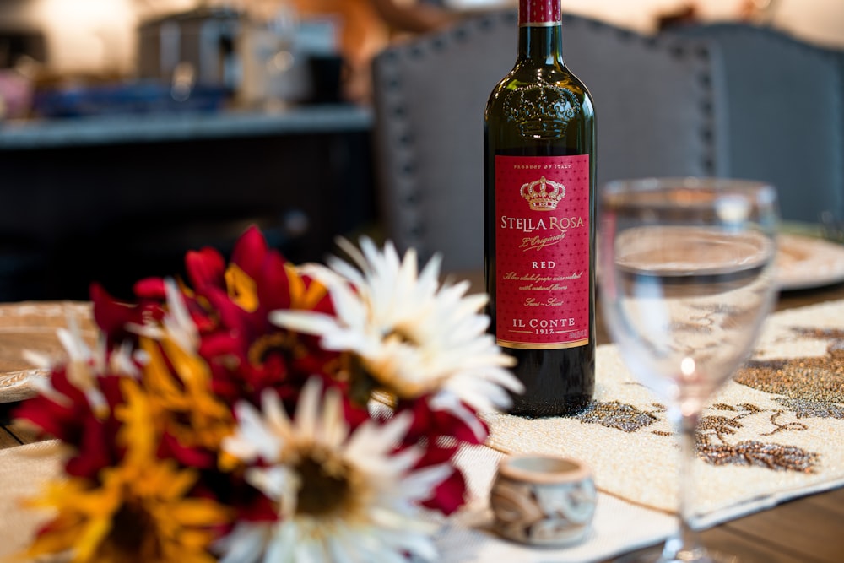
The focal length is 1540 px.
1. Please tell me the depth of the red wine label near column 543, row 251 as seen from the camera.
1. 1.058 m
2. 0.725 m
1
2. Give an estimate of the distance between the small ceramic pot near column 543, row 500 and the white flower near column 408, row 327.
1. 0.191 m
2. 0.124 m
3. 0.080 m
2
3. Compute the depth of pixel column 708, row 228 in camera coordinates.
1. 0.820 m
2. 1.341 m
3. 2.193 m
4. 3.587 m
1
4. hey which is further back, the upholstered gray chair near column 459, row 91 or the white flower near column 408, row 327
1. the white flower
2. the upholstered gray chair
2
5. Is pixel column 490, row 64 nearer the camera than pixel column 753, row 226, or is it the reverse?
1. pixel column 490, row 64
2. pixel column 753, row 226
2
